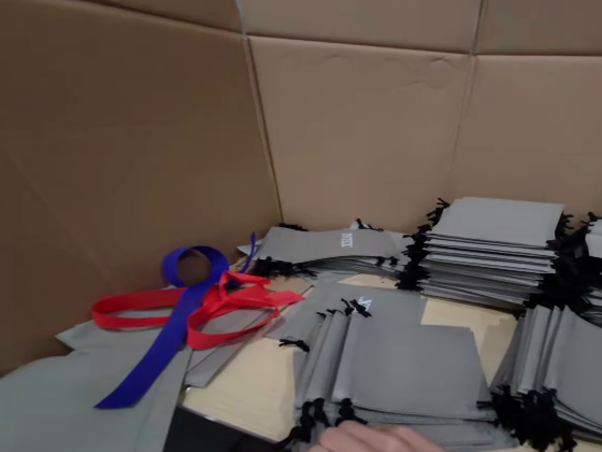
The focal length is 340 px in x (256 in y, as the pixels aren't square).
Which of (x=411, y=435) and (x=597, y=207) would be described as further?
(x=597, y=207)

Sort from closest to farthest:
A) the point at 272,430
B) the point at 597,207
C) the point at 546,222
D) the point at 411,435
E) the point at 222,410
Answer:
1. the point at 411,435
2. the point at 272,430
3. the point at 222,410
4. the point at 546,222
5. the point at 597,207

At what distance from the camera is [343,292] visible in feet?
1.790

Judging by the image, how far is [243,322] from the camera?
487mm

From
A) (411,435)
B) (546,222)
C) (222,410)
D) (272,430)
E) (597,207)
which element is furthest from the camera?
(597,207)

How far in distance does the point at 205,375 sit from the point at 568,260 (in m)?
0.475

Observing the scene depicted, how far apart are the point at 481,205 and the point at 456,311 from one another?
0.255 m

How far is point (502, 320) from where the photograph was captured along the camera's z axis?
1.405 ft

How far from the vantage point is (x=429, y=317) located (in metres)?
0.449

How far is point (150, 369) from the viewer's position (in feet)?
1.297

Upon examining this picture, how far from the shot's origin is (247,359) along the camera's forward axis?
1.346 feet

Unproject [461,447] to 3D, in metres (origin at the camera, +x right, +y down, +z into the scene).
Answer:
(0.142, 0.273, 0.243)

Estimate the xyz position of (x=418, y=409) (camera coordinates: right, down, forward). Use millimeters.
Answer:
(110, 240, 280)

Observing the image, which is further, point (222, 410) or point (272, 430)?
point (222, 410)

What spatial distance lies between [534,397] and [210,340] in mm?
380

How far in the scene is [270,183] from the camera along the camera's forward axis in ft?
2.464

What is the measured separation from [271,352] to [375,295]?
199mm

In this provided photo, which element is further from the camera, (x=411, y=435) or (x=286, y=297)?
(x=286, y=297)

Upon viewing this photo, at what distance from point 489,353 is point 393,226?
44.5cm

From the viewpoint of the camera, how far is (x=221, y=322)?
492mm

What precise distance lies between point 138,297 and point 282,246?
250 millimetres

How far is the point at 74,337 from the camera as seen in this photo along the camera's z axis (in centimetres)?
46.3

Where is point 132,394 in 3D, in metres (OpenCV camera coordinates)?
(-0.170, 0.229, 0.362)
